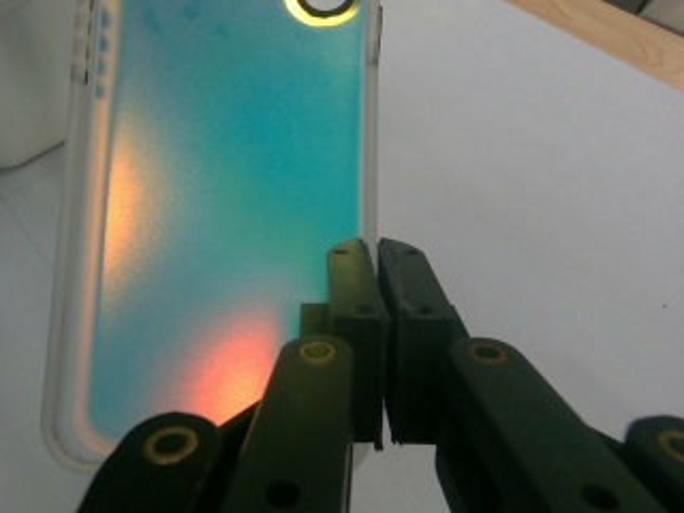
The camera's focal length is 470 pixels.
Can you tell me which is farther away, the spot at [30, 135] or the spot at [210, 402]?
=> The spot at [30, 135].
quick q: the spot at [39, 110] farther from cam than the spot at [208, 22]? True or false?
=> True.
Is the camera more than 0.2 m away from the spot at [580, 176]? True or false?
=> True.
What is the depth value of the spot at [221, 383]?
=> 0.098 m.
